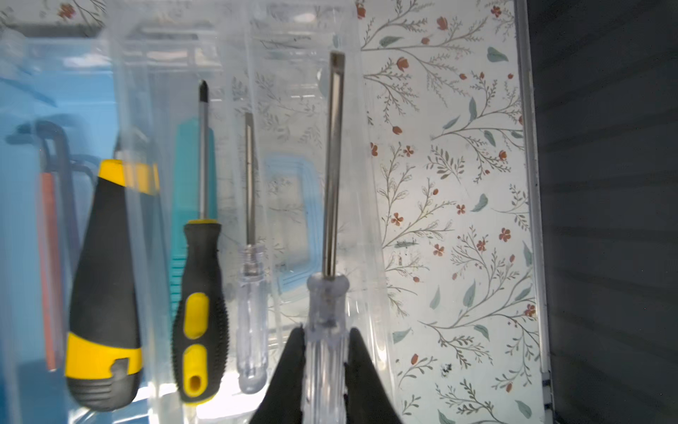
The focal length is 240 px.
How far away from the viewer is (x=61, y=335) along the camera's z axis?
8.19 inches

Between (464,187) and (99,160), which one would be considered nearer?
(99,160)

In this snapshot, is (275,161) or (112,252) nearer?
(112,252)

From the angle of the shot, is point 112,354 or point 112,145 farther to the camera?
point 112,145

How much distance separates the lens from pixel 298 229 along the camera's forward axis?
0.254 metres

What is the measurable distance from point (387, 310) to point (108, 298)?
0.797 feet

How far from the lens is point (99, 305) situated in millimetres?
142

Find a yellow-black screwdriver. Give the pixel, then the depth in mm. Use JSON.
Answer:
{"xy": [200, 280], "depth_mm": 119}

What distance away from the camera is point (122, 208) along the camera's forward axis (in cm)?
14.8

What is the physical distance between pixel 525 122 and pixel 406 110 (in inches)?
6.73

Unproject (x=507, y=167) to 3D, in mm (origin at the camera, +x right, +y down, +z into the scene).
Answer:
(229, -47, 301)

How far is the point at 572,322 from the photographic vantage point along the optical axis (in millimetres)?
327

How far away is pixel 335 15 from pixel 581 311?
1.545 ft

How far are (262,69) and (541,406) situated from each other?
1.655 ft

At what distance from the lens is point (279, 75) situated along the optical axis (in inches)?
10.05

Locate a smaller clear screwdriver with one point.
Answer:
(251,315)

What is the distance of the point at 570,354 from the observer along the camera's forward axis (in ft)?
1.090

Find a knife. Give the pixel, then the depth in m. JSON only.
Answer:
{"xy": [105, 280], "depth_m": 0.143}

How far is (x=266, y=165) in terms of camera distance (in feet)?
0.821

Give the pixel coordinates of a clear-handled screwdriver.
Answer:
[332, 165]

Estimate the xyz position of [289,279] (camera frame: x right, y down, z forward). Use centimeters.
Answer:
(-4.0, 7.2, 25.1)
